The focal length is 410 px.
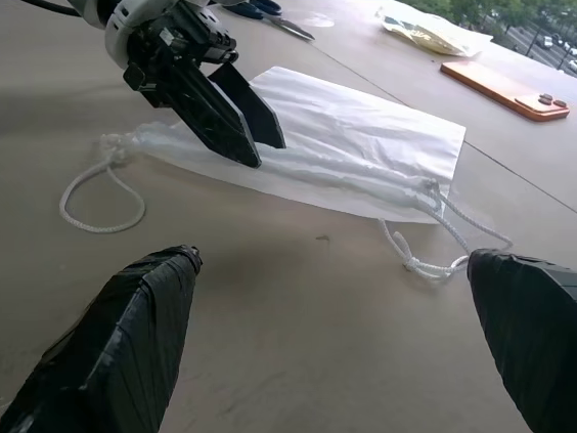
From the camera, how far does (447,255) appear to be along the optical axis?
0.775 feet

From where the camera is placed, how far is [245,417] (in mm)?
149

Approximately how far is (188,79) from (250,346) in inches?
5.85

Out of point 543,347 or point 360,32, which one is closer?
point 543,347

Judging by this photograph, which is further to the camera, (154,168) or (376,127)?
(376,127)

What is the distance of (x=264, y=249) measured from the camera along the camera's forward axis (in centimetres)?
22.0

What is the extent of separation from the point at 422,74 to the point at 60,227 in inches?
17.27

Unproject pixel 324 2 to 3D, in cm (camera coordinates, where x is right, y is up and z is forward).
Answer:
(6.5, 37.8, 71.1)

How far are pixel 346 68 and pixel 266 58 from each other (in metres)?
0.092

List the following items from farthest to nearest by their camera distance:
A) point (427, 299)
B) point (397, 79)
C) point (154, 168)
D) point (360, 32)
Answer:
point (360, 32)
point (397, 79)
point (154, 168)
point (427, 299)

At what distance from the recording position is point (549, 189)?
1.039 feet

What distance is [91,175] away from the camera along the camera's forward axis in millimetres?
246

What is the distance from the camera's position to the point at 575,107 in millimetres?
488

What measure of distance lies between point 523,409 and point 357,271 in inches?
5.54

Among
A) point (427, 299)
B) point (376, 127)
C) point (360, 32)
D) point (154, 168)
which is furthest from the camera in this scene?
point (360, 32)

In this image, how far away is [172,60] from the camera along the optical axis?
0.738 ft

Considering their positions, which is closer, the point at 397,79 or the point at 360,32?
the point at 397,79

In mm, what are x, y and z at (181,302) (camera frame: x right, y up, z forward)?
(-24, -19, 89)

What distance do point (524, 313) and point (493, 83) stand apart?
19.43 inches

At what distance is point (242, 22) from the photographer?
541mm

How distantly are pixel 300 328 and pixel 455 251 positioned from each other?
115 millimetres

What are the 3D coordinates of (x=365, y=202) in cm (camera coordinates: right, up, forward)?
(5.1, 0.9, 26.3)

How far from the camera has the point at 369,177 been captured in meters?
0.286
